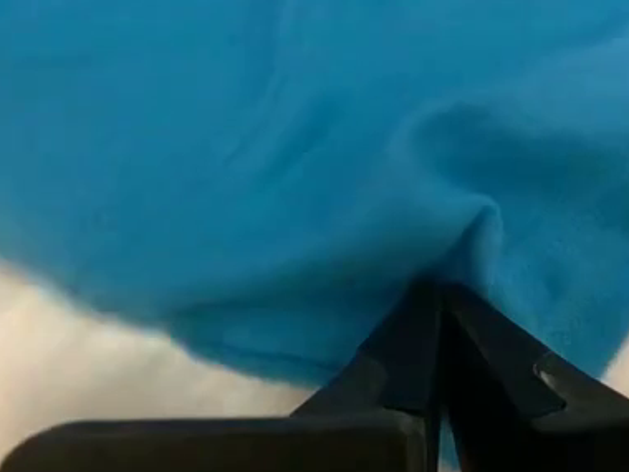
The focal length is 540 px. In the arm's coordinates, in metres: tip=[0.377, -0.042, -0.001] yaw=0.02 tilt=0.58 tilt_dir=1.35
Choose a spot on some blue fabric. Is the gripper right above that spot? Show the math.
Blue fabric: at (247, 115)
Going straight down, the gripper lands at: (432, 311)
Offset right in the picture ~ -0.040 m
Offset up in the picture ~ 0.040 m
Picture right, in the arm's axes = (cos(yaw), sin(yaw)) = (cos(0.02), sin(0.02)) = (1.000, 0.020)
Picture up, in the arm's axes = (-sin(yaw), cos(yaw)) = (-0.020, 1.000)
Move = offset right * picture right + offset up * picture up = -0.040 * (1.000, 0.020) + 0.040 * (-0.020, 1.000) = (-0.041, 0.039) m
New position = tip + move = (0.377, -0.042) + (-0.041, 0.039) = (0.336, -0.003) m
Distance to move = sqrt((-0.041)**2 + 0.039**2) = 0.057 m
Lined up (within 0.02 m)? 0.057 >= 0.02, so no
